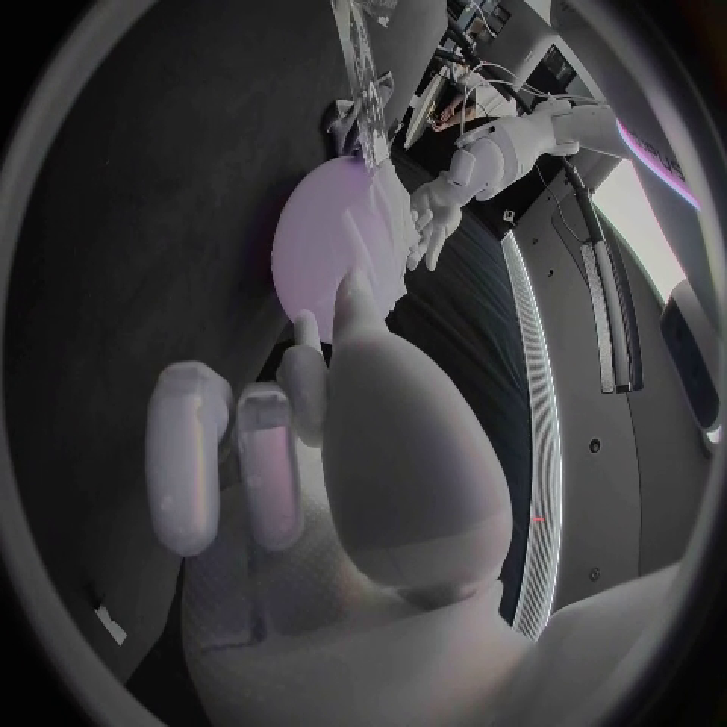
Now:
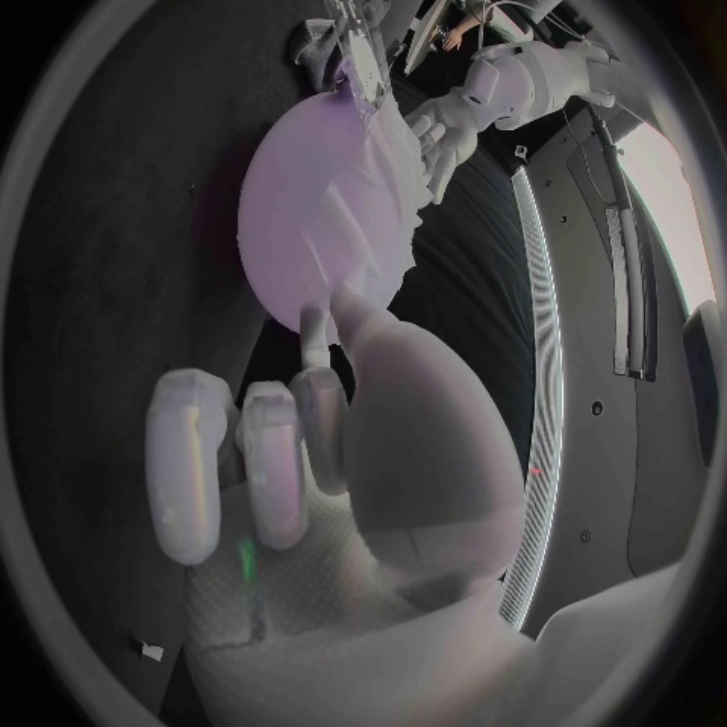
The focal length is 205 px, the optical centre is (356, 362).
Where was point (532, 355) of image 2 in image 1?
[527, 405]
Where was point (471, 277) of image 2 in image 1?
[465, 334]
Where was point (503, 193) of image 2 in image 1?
[493, 255]
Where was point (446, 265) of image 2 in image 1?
[440, 323]
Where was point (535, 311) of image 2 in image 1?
[527, 364]
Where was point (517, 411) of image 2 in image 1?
[515, 460]
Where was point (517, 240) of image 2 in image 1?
[507, 298]
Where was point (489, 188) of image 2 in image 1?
[480, 252]
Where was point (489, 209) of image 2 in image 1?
[481, 271]
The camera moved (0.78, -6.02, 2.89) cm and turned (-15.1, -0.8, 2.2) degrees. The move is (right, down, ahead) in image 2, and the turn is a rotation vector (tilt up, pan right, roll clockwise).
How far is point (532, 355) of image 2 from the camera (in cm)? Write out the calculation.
In image 1: (527, 405)
Lens distortion: too large to triangulate
Depth by eye ≈ 107.3 cm
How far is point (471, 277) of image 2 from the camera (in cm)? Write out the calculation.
In image 1: (465, 334)
Lens distortion: too large to triangulate
Depth by eye ≈ 93.1 cm
